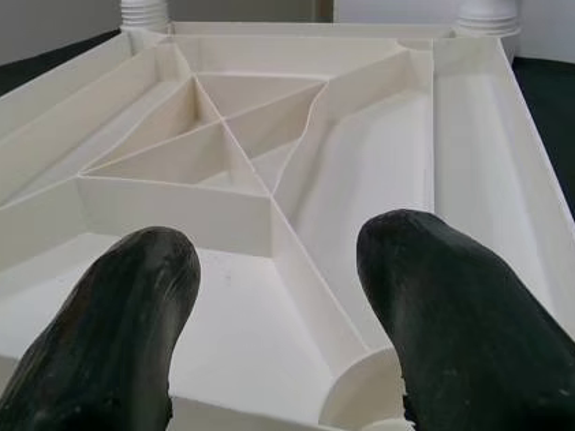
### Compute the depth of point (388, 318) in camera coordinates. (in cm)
About 9.3 cm.

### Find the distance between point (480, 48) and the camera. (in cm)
About 48.8 cm.

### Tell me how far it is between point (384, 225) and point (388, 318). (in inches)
About 0.6 in.

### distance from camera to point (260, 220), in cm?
About 22.4 cm.

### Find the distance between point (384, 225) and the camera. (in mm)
About 98 mm.

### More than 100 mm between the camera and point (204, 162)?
Yes.

